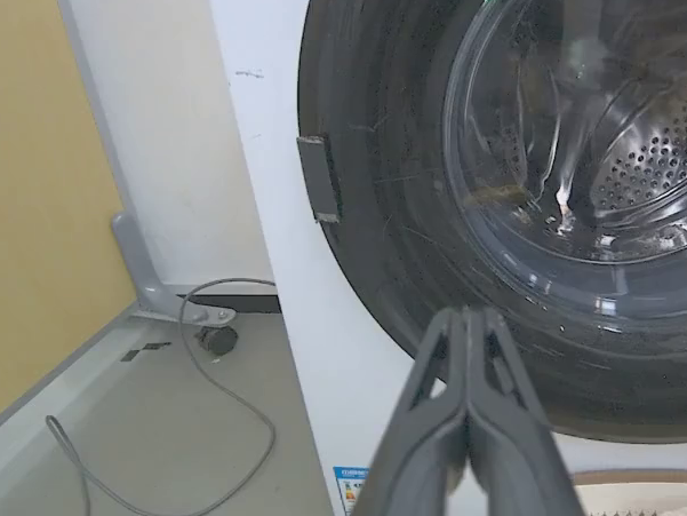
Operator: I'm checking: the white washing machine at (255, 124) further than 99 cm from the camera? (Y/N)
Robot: N
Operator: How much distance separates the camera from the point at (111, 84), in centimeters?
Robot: 109.8
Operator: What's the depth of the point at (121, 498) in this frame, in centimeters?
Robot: 85.3
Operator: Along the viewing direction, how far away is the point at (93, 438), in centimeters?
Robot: 98.9
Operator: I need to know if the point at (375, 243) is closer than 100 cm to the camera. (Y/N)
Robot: Y
